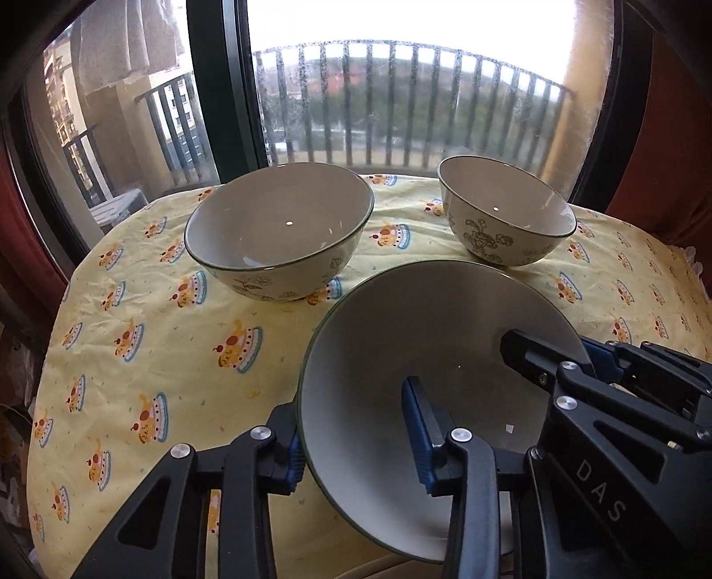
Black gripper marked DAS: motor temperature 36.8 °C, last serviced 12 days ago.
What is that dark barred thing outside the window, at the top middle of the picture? A railing
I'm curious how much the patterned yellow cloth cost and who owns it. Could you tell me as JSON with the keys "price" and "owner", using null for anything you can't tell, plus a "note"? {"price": null, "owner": null, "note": "The photo doesn't show what the cloth cost or who owns it."}
I want the one farther from the camera, the smaller bowl at pixel column 507, row 214 or the point at column 245, row 265. That would be the smaller bowl at pixel column 507, row 214.
Along the viewing direction, how far away is the point at column 314, row 212? In mm, please. About 195 mm.
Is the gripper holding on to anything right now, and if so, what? Yes, the black grippers are holding the largest bowl by its rim.
What's the distance from my viewpoint to the wide bowl at pixel column 278, row 232? In mm, please. Roughly 197 mm from the viewpoint.
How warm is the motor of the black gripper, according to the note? 36.8 °C
